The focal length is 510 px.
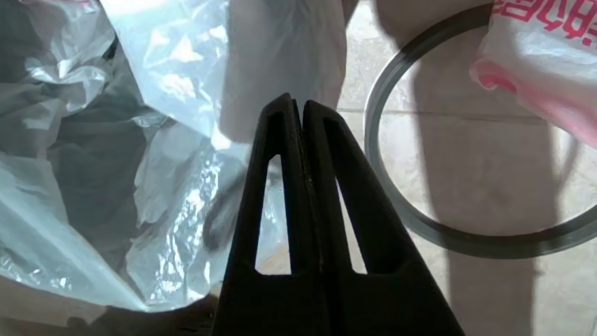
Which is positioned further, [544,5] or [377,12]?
[377,12]

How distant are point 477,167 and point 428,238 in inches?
3.64

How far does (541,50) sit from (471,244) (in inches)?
10.23

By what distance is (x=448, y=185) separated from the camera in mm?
507

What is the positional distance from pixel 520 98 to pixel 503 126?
145mm

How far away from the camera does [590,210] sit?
49.3 centimetres

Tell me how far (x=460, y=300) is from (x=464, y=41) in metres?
0.294

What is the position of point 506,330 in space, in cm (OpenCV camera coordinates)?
(22.8, 17.8, 59.2)

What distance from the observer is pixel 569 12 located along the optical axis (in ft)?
1.012

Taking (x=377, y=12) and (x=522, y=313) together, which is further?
(x=522, y=313)

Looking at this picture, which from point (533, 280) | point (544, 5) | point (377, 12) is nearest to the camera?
point (544, 5)

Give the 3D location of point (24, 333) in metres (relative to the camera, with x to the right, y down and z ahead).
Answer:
(-0.410, 0.246, 0.748)

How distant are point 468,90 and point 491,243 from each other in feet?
0.534

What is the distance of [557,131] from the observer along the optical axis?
461 mm

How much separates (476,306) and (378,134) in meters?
0.233

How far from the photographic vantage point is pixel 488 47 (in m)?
0.350

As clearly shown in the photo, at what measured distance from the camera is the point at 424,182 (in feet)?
1.679

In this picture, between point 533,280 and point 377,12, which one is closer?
point 377,12

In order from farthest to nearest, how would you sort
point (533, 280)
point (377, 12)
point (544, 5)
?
point (533, 280), point (377, 12), point (544, 5)

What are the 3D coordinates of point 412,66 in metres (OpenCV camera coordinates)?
(0.101, -0.091, 0.458)

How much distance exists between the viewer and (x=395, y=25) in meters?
0.446

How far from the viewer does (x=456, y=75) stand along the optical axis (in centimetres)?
45.5

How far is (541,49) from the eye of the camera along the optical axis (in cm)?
31.5
